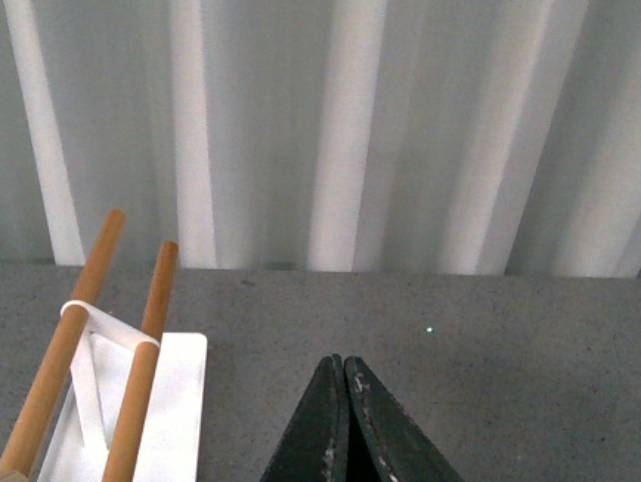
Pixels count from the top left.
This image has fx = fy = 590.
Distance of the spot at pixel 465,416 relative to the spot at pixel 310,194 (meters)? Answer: A string stretched from the spot at pixel 310,194 to the spot at pixel 465,416 would measure 0.278 meters.
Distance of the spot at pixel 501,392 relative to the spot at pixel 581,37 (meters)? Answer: A string stretched from the spot at pixel 581,37 to the spot at pixel 501,392 would measure 0.340 meters.
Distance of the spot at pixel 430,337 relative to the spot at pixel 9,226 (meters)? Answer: A string stretched from the spot at pixel 9,226 to the spot at pixel 430,337 would measure 0.480 meters.
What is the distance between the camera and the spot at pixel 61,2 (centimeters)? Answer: The camera is separated from the spot at pixel 61,2 by 49.1 centimeters.
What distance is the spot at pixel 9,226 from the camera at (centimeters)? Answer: Seen from the camera, the spot at pixel 9,226 lies at a depth of 65.0 centimeters.
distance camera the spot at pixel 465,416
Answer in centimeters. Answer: In camera coordinates, the spot at pixel 465,416 has a depth of 48.8 centimeters.
